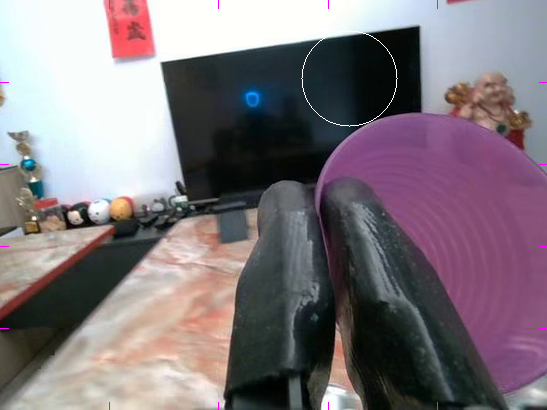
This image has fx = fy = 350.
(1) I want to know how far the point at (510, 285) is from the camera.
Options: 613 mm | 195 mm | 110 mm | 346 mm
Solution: 110 mm
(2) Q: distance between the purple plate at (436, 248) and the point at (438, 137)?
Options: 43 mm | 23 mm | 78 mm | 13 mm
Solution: 43 mm
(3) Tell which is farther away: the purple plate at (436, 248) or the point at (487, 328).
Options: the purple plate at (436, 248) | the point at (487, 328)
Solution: the purple plate at (436, 248)
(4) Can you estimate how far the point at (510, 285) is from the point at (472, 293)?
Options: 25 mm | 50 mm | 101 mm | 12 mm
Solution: 12 mm
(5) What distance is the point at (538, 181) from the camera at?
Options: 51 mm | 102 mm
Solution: 102 mm
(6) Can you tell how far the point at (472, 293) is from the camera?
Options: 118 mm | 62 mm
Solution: 118 mm
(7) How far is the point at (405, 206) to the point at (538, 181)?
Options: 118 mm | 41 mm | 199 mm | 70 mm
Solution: 41 mm
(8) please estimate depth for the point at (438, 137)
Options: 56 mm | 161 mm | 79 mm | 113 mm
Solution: 113 mm
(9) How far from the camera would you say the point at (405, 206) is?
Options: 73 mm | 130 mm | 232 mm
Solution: 130 mm
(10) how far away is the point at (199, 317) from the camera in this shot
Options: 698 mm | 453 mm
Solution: 453 mm
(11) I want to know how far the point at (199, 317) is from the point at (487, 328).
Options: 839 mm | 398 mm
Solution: 398 mm
